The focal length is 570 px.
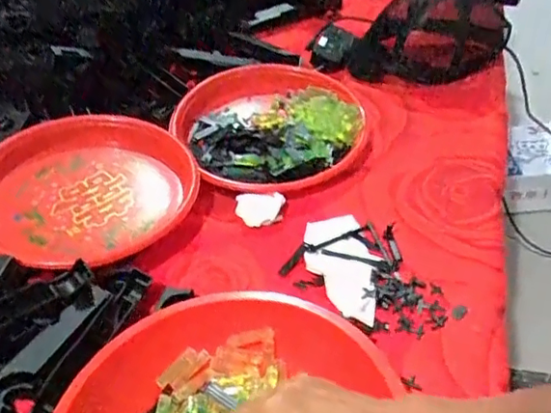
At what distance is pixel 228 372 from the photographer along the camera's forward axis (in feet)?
1.587

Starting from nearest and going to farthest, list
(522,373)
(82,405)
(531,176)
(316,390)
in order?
(316,390)
(82,405)
(522,373)
(531,176)

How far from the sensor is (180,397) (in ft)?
1.521

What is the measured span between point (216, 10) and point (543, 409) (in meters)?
0.831

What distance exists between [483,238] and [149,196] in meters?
0.388

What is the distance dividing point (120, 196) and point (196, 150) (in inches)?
4.79

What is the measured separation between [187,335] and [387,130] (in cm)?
41.0

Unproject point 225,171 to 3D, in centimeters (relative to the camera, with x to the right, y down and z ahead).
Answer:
(-6.3, -4.4, 70.9)

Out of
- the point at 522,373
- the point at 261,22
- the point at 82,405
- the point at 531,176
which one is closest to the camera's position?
the point at 82,405

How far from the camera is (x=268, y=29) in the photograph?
1.040 metres

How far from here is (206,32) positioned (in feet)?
3.142

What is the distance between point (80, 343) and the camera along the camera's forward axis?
52.0 centimetres

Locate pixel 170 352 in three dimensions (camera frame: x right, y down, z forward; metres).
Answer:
(-0.088, 0.123, 0.476)

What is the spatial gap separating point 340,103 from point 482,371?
16.43 inches

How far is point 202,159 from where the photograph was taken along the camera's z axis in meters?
0.736

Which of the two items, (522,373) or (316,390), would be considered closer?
(316,390)

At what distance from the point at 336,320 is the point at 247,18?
75.8 centimetres

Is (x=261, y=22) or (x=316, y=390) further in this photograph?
(x=261, y=22)

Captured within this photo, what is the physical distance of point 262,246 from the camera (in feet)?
2.049

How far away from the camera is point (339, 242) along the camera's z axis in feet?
2.005

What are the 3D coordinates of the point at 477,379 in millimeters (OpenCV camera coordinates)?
(178, 153, 500)

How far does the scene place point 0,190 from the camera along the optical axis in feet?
2.140

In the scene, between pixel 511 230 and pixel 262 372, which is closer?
pixel 262 372
